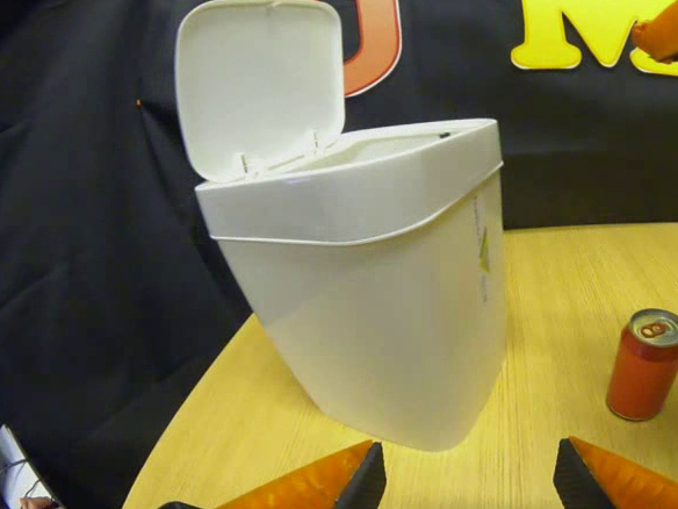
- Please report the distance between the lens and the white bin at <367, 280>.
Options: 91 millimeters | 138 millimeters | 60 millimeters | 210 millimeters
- 210 millimeters
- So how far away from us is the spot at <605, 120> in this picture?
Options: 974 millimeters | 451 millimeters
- 451 millimeters
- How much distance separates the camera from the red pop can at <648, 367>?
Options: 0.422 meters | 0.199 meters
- 0.199 meters
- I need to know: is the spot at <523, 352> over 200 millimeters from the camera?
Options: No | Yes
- Yes
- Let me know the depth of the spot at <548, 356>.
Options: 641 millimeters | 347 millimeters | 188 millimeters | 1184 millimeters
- 347 millimeters
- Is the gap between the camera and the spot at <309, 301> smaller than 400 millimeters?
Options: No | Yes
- Yes
